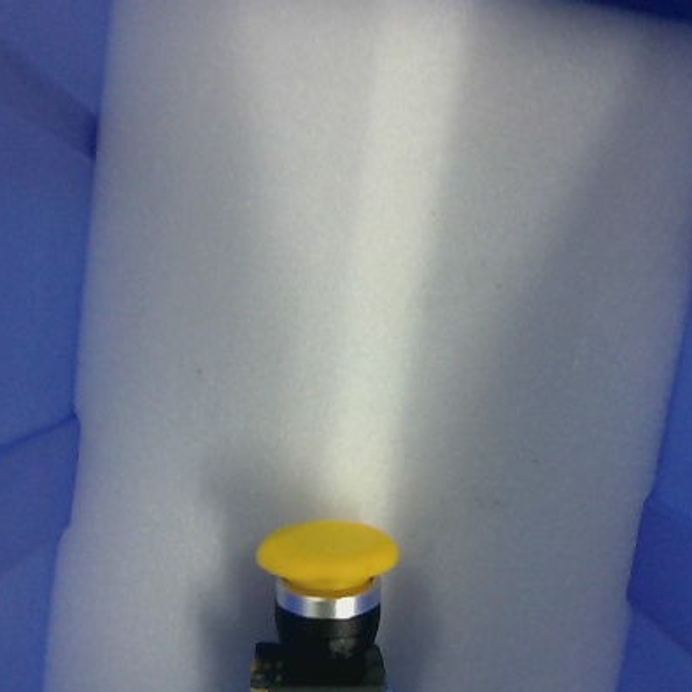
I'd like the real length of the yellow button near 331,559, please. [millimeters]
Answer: It's 38 mm long.
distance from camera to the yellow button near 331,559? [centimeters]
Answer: Roughly 22.3 cm from the viewpoint.
